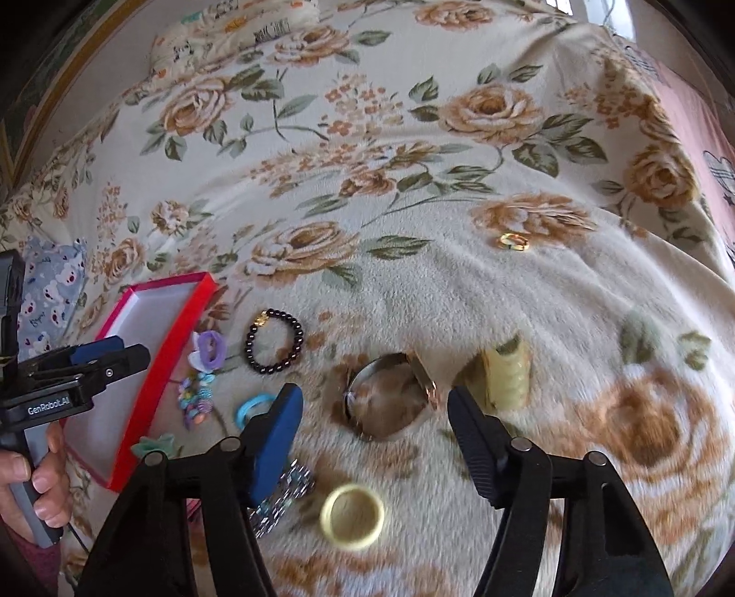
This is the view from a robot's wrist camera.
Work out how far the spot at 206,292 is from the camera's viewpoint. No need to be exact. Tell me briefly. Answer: Roughly 12 in from the viewpoint.
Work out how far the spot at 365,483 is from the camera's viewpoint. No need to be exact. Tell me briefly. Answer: Roughly 6 in from the viewpoint.
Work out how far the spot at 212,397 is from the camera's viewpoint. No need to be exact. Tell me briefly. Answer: Roughly 9 in from the viewpoint.
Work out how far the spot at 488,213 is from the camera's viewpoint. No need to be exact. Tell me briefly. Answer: Roughly 12 in from the viewpoint.
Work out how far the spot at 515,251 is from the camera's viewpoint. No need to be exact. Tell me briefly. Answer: Roughly 10 in from the viewpoint.
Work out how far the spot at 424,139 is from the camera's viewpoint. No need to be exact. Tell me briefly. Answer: Roughly 17 in from the viewpoint.
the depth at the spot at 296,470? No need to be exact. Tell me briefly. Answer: Maybe 6 in.
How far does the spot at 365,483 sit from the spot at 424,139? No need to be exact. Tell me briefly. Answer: Approximately 20 in.
